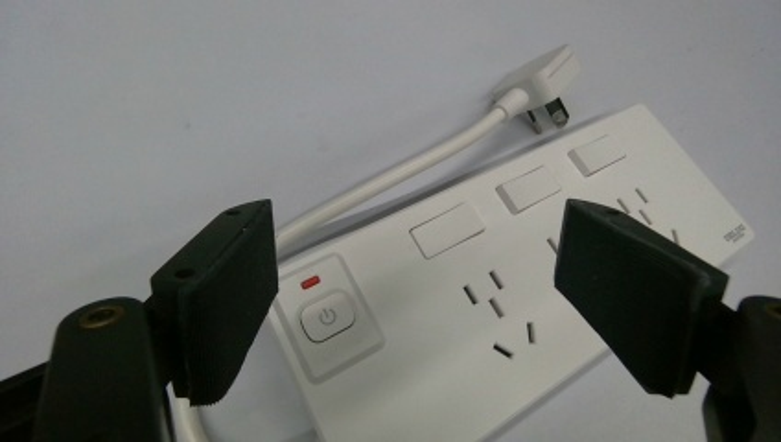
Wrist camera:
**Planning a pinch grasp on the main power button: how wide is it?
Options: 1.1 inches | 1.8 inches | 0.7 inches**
0.7 inches

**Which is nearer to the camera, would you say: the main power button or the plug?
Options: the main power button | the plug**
the main power button

